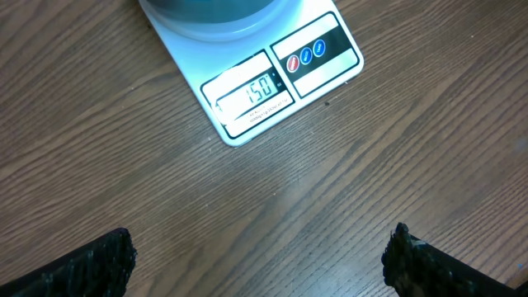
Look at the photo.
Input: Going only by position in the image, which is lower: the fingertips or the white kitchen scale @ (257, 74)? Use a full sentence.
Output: The fingertips are lower in the image.
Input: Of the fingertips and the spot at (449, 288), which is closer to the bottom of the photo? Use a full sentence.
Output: The spot at (449, 288) is nearer the bottom of the photo than the fingertips.
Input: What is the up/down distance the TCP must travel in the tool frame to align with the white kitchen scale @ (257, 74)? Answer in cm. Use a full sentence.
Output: From the hand camera's perspective, the white kitchen scale is offset from the gripper centerline by 2.6 cm up.
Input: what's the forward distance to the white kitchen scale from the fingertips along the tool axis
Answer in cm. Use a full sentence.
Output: The along-axis distance from the fingertips to the white kitchen scale works out to 17.6 cm.
